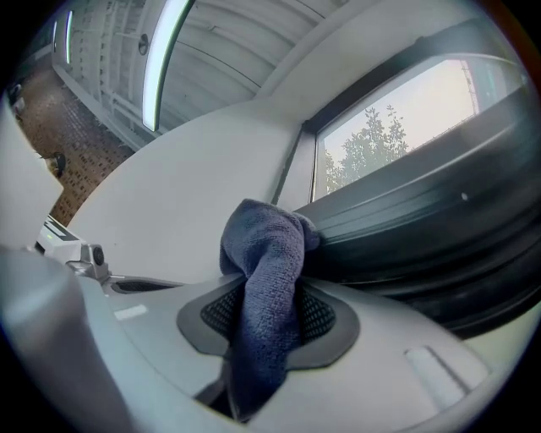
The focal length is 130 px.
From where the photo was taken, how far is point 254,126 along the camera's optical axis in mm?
389

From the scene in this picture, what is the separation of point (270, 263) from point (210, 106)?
152.6 centimetres

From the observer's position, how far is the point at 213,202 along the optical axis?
21.8 centimetres

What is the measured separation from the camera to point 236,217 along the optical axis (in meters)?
0.112

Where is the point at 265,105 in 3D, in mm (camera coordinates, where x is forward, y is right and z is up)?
(530, -30, 547)

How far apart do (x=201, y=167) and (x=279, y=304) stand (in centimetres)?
25.5

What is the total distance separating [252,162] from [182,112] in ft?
5.160

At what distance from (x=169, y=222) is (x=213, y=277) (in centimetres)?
10.7

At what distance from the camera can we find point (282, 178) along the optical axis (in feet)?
1.053

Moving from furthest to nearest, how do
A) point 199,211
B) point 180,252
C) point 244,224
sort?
point 199,211
point 180,252
point 244,224

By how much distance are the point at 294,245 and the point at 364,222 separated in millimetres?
52

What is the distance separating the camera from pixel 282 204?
0.876 ft

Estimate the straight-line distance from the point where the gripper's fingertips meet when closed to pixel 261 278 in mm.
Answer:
32

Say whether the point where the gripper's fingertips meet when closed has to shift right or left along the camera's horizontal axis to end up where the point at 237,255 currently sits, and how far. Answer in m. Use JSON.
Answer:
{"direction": "left", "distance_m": 0.020}

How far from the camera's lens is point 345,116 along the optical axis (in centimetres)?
55.5

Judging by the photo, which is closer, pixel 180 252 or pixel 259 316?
pixel 259 316

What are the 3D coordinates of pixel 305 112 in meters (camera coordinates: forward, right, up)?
(0.661, 0.216, 0.630)

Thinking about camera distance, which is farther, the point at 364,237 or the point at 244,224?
the point at 244,224

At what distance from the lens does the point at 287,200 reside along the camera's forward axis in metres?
0.284

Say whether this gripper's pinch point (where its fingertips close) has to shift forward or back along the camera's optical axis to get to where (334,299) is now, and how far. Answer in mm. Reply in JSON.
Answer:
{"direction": "back", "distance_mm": 46}

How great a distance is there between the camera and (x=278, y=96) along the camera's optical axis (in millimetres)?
622

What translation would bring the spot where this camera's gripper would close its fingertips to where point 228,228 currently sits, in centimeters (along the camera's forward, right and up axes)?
(0.5, -3.1, 3.9)

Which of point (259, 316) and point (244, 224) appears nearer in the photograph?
point (259, 316)

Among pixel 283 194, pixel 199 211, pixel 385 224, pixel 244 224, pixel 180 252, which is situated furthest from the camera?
pixel 283 194

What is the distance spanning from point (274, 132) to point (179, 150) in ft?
1.241

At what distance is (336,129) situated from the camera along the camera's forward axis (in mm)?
595

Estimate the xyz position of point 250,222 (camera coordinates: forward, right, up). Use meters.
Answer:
(0.104, -0.017, -0.008)
